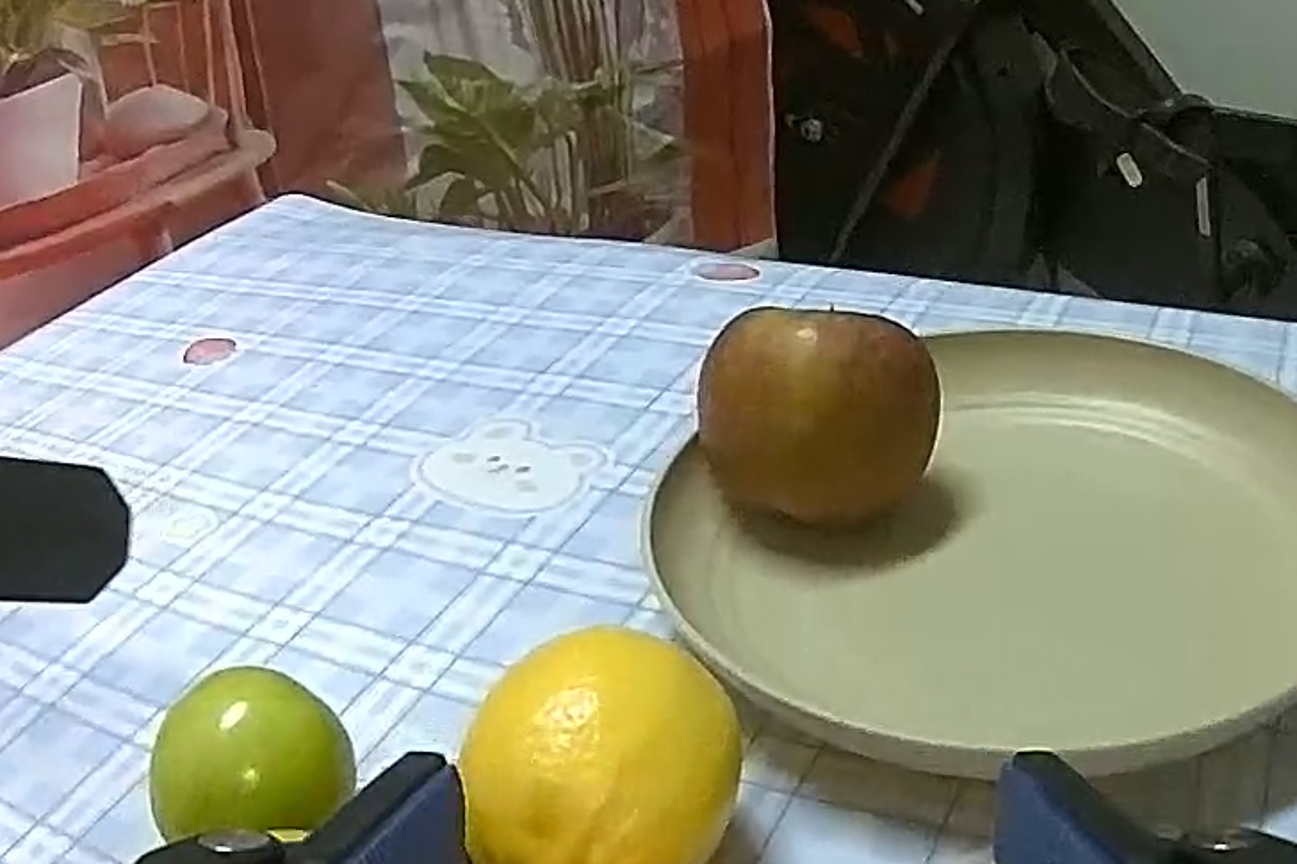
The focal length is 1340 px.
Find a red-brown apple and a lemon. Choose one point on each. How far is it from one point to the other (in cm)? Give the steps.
Red-brown apple: at (816, 415), depth ~ 33.4 cm
Lemon: at (603, 772), depth ~ 23.7 cm
Difference in the image plane ~ 8.2 cm
Depth difference = 33.4 - 23.7 = 9.7 cm
Straight-line distance = sqrt(difference in the image plane**2 + depth difference**2) = sqrt(8.2**2 + 9.7**2) = 12.7 cm
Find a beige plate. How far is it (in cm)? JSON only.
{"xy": [1178, 594], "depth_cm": 32.1}
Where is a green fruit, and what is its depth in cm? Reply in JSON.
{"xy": [252, 754], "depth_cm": 25.7}
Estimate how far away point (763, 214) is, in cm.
128.8
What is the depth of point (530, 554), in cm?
37.7
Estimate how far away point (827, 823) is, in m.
0.28
